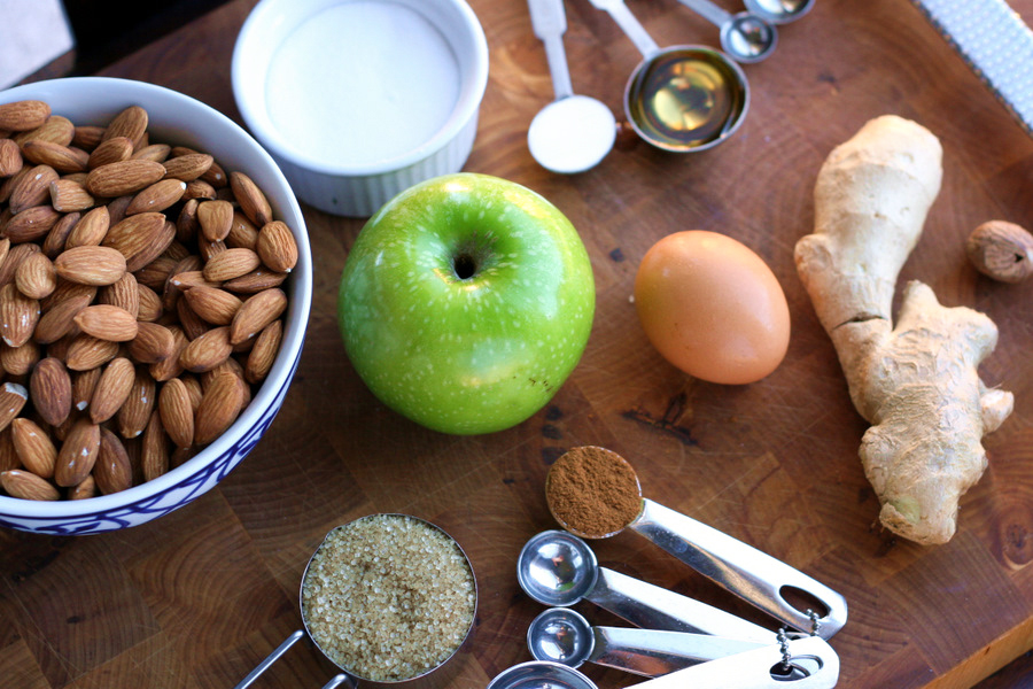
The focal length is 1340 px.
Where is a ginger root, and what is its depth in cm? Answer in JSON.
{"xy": [919, 343], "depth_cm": 44.1}
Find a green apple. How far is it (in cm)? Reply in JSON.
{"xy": [466, 302], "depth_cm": 39.5}
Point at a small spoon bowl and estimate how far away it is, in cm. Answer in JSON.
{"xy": [557, 568], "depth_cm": 42.3}
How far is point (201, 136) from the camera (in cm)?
41.1
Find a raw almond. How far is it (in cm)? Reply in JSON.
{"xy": [123, 177], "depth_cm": 39.0}
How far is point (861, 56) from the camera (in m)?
0.498
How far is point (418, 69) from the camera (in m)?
0.465
